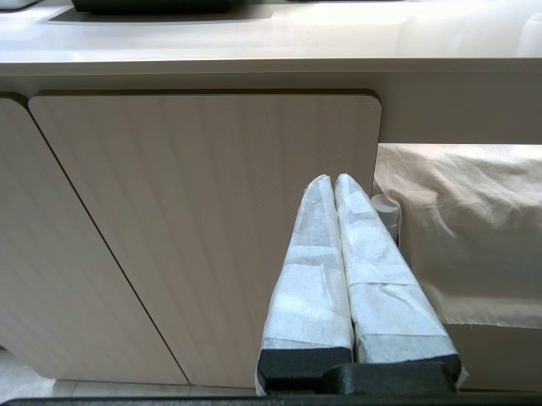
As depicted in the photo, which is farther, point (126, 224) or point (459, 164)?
point (459, 164)

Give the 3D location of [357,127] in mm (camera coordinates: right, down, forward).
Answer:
(99, -86, 412)

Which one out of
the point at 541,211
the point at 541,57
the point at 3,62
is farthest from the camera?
the point at 541,211

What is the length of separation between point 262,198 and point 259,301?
258 mm

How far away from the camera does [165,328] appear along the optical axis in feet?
2.606

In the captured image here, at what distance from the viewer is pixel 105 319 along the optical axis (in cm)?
80.1

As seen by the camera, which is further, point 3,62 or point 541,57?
point 3,62

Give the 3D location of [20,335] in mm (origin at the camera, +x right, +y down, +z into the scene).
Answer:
(-594, 316, 918)

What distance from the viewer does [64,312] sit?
801 millimetres

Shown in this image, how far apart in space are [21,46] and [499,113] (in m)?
0.555

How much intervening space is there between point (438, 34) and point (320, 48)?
14.5 cm

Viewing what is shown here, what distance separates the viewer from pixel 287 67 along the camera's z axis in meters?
0.383

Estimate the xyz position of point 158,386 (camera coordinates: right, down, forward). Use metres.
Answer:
(-0.309, 0.509, 1.034)

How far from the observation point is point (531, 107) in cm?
38.2

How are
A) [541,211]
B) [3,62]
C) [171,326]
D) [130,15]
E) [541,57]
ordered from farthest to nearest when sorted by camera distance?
[171,326] → [541,211] → [130,15] → [3,62] → [541,57]

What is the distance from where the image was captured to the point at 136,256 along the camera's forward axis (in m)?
0.628

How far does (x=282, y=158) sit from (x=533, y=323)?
0.603m

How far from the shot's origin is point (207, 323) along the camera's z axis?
2.503 ft

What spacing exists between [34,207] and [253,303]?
384mm

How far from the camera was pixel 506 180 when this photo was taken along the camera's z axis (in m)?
0.663

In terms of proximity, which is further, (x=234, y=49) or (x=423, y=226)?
(x=423, y=226)

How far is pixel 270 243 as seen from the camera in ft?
1.859

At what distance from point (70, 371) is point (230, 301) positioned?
0.647 meters
